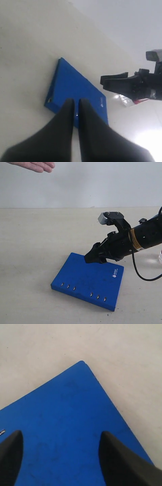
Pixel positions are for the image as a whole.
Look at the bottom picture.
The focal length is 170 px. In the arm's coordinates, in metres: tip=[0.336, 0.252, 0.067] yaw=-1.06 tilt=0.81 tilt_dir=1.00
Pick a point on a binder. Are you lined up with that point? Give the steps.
Binder: pixel (66, 418)
Spot straight below the gripper: (86, 446)
Offset right in the picture ≈ -0.021 m
Offset up in the picture ≈ 0.031 m
Picture right, in the arm's axes = (cos(yaw), sin(yaw)) = (cos(-1.06), sin(-1.06)) = (0.489, -0.872)
Picture up, in the arm's axes = (-sin(yaw), cos(yaw)) = (0.872, 0.489)
Move = offset right × picture right + offset up × picture up = -0.021 × (0.489, -0.872) + 0.031 × (0.872, 0.489) = (0.017, 0.033) m
New position = tip + move = (0.336, 0.252) + (0.017, 0.033) = (0.353, 0.285) m
Length of the move = √(0.017² + 0.033²) = 0.037 m
Lined up (within 0.02 m)? 0.037 ≥ 0.02, so no
